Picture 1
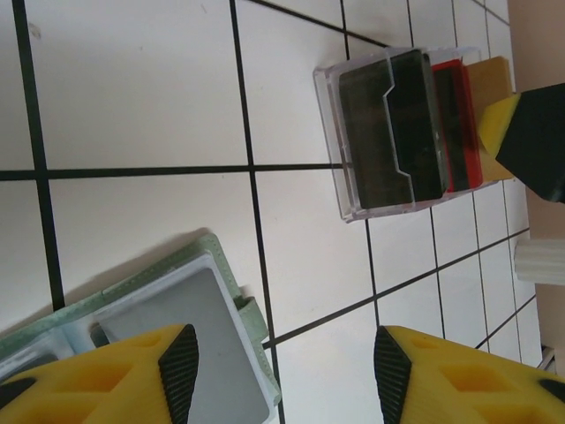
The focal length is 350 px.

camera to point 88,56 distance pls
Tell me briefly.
Roughly 146 mm.

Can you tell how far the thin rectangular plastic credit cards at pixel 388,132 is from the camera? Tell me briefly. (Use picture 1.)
Around 220 mm.

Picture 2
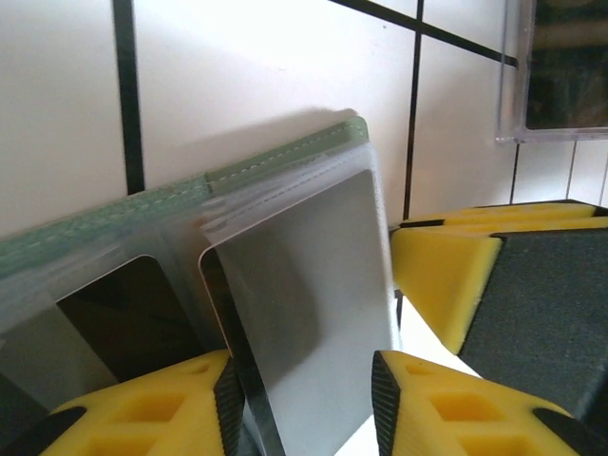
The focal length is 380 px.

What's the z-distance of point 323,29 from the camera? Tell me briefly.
105 mm or so.

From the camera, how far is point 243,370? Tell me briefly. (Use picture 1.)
Somewhere near 170 mm.

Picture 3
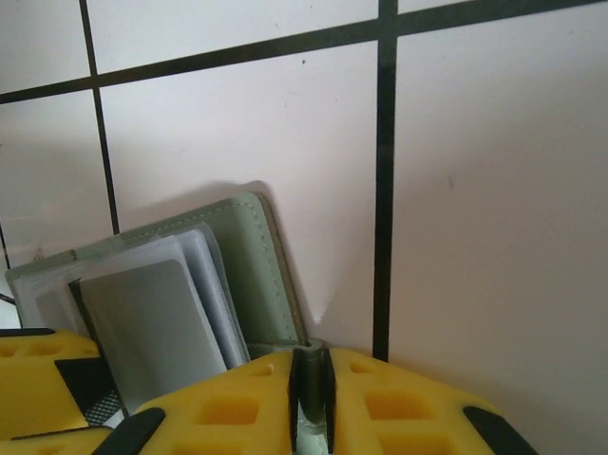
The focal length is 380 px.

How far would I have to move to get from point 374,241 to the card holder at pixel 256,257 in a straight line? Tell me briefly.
Just about 31 mm.

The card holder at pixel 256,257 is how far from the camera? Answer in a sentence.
I'd estimate 96 mm.

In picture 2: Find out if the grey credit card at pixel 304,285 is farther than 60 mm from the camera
Yes

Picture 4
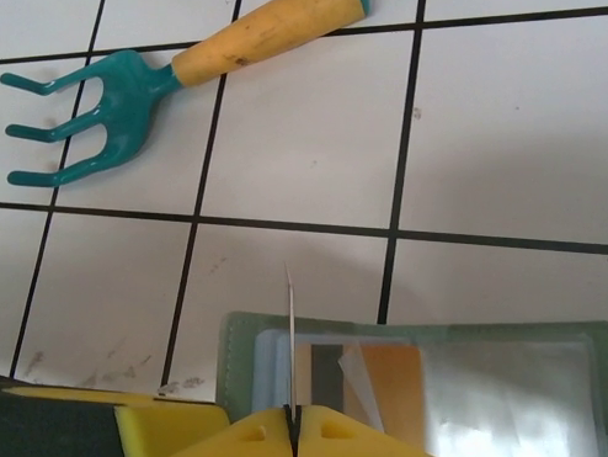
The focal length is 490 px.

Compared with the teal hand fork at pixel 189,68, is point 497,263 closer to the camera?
Yes

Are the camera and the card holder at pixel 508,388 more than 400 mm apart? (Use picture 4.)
No

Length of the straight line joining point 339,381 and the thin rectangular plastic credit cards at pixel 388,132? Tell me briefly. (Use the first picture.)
Around 167 mm.

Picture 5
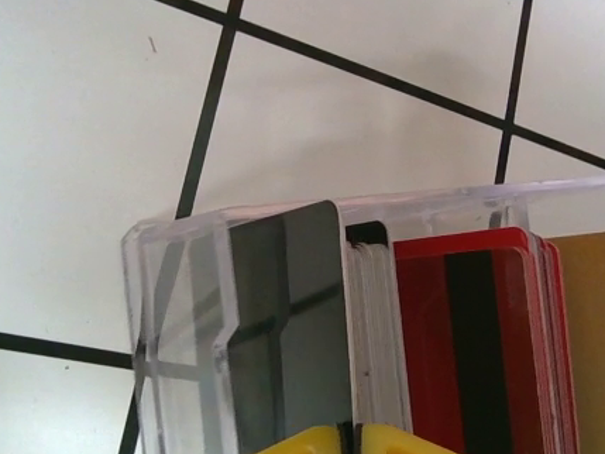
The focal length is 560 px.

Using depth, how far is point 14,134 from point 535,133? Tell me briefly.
Roughly 164 mm in a straight line.

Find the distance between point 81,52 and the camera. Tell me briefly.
153 mm, roughly.

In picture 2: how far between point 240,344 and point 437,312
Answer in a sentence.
They're about 57 mm apart.

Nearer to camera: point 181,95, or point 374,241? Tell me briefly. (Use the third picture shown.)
point 374,241

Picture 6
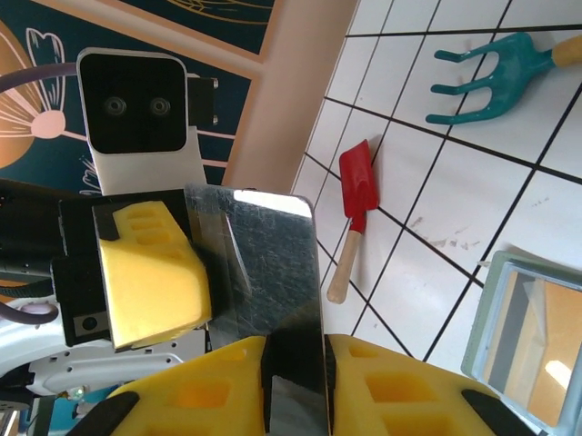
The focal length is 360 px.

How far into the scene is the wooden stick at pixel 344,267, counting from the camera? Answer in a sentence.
That's 423 mm.

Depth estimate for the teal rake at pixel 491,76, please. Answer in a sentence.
That's 309 mm.

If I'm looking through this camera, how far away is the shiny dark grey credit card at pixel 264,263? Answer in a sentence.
The shiny dark grey credit card at pixel 264,263 sits about 86 mm away.

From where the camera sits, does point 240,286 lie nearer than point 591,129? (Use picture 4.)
No

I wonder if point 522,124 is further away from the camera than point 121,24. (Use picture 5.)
Yes

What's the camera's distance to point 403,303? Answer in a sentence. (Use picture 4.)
It's about 203 mm away.

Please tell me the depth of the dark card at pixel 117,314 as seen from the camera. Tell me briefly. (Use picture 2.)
Roughly 81 mm from the viewpoint.

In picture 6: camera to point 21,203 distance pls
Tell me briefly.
Approximately 205 mm.

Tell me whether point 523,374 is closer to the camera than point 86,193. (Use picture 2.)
No

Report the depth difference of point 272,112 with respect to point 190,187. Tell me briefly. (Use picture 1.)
By about 36 mm.

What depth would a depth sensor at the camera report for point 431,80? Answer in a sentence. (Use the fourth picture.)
It's 224 mm away.

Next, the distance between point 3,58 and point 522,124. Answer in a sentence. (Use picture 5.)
It comes to 161 mm.

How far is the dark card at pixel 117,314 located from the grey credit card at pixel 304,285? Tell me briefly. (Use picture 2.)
44 mm

